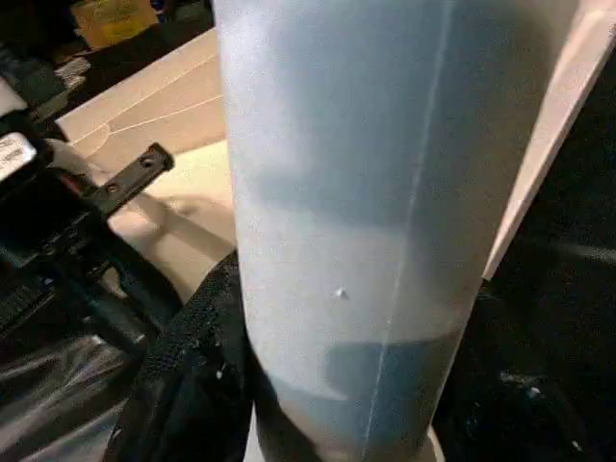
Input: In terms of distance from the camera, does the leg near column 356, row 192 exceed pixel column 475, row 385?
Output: No.
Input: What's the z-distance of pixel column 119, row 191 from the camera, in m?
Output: 0.196 m.
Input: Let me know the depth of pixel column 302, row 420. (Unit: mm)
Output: 70 mm.
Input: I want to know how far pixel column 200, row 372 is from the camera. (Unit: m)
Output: 0.063 m.
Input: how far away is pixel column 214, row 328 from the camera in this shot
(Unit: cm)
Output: 6.8 cm.
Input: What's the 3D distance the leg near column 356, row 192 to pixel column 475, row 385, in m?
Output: 0.045 m.
